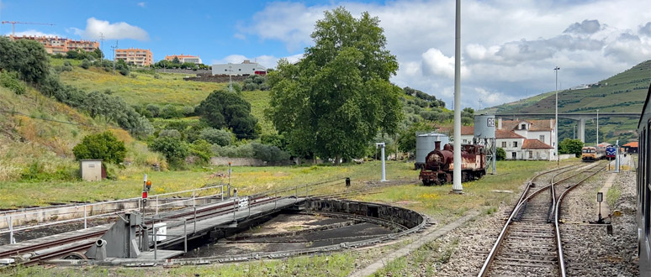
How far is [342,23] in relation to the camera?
55281 mm

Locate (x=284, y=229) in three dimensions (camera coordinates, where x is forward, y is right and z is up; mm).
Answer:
(19938, -1695, -3791)

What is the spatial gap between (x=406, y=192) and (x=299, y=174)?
696 inches

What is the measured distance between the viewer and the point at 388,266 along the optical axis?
965 centimetres

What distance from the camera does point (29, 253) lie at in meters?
12.1

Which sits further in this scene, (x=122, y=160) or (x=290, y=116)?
(x=290, y=116)

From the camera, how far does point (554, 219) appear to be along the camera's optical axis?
1619cm

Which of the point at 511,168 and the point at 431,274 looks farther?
the point at 511,168

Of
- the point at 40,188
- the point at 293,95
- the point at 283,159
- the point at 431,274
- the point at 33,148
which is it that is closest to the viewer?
the point at 431,274

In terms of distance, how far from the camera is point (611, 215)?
16734mm

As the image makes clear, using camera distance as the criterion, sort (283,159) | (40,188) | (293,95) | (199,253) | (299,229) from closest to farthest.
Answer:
(199,253) < (299,229) < (40,188) < (293,95) < (283,159)

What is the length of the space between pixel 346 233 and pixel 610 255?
9438 mm

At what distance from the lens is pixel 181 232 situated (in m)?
15.7

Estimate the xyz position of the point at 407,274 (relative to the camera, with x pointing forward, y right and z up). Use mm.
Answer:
(9414, 1609, -2664)

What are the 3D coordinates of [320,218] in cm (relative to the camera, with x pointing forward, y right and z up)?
(2311, -26, -387)

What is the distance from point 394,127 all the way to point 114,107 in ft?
112

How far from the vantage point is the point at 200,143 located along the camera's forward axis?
55250mm

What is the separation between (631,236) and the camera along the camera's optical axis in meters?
12.9

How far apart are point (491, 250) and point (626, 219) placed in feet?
25.0

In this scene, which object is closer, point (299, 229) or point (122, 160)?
point (299, 229)

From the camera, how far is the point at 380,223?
2062 cm

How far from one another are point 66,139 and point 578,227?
38618 mm

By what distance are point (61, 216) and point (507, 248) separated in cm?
1815
